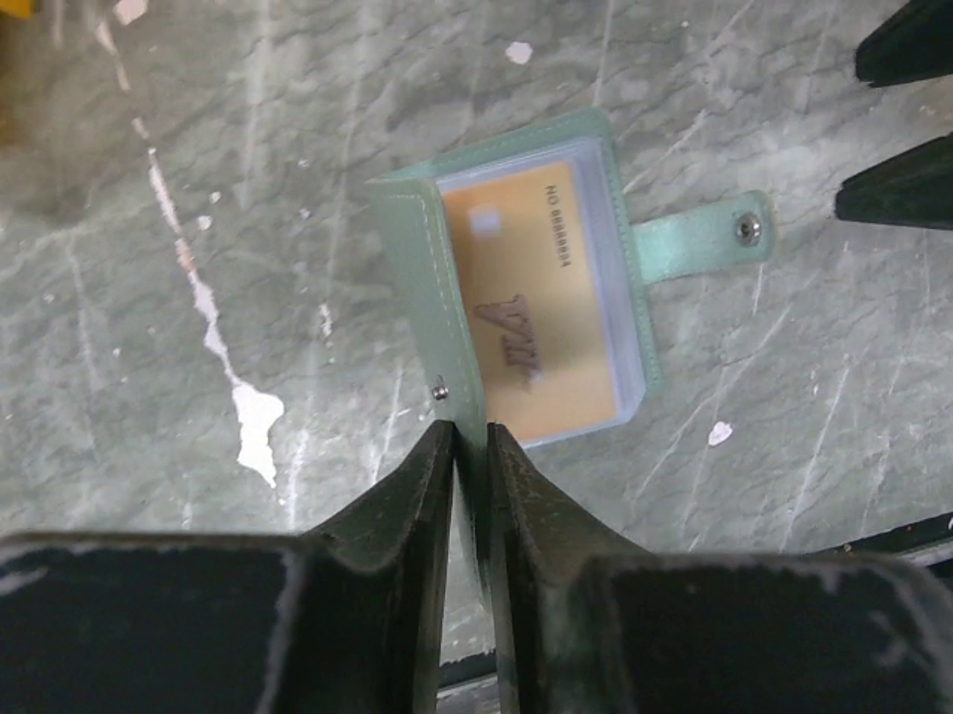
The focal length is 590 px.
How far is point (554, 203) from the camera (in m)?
0.18
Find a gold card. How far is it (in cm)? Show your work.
Location: (530, 304)
Edge pixels: (504, 176), (559, 433)
Apparent size = √((559 − 504)² + (433 − 176)²) = 263 px
True size ≈ 8.6 cm
Distance = focal length × true size ÷ apparent size = 590 × 8.6 ÷ 263 = 19.3 cm
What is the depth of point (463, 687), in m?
0.26
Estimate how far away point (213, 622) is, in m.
0.03
